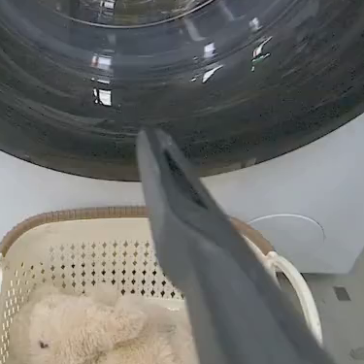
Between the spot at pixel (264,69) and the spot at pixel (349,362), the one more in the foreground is the spot at pixel (264,69).
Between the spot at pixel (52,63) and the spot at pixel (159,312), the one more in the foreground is the spot at pixel (52,63).
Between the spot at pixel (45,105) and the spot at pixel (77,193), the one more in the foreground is the spot at pixel (45,105).
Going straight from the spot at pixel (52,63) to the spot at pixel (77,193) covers 0.167 m.
